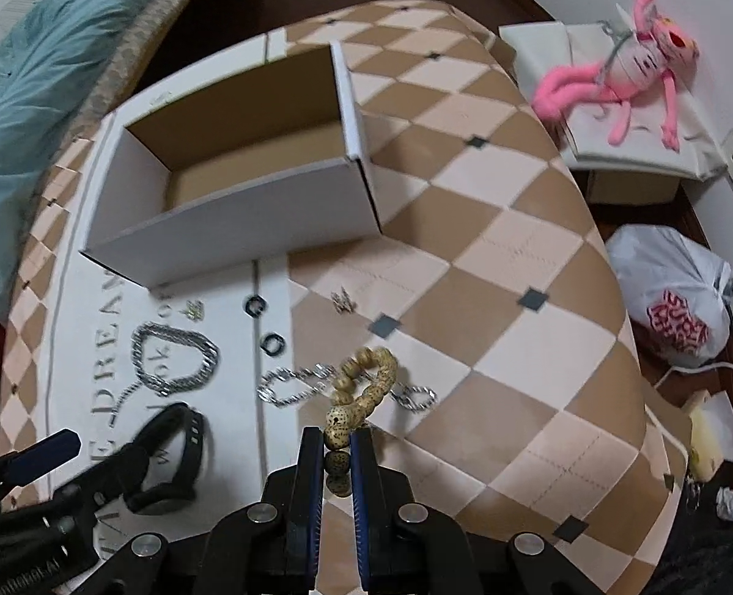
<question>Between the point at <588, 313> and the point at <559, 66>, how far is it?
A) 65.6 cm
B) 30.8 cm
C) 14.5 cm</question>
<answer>A</answer>
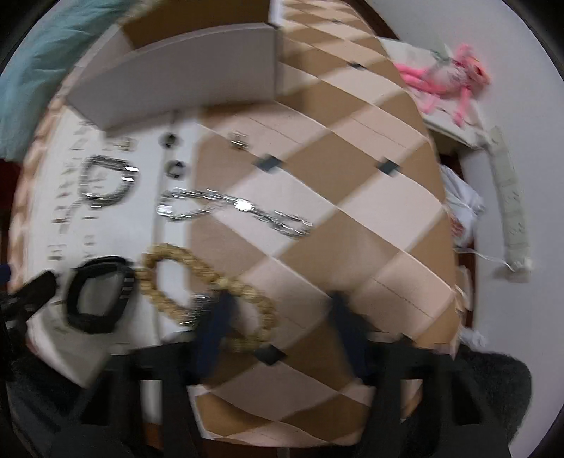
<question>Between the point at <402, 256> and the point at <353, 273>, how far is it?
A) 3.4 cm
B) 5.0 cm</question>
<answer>A</answer>
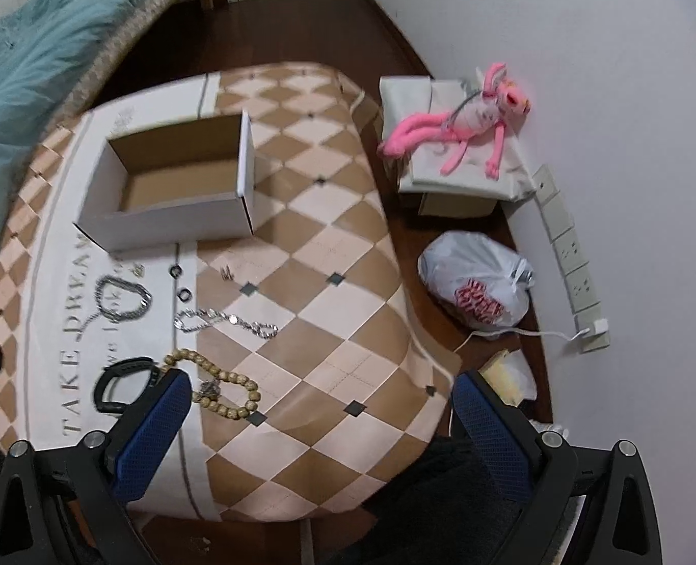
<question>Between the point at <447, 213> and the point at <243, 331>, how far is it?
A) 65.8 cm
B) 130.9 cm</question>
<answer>A</answer>
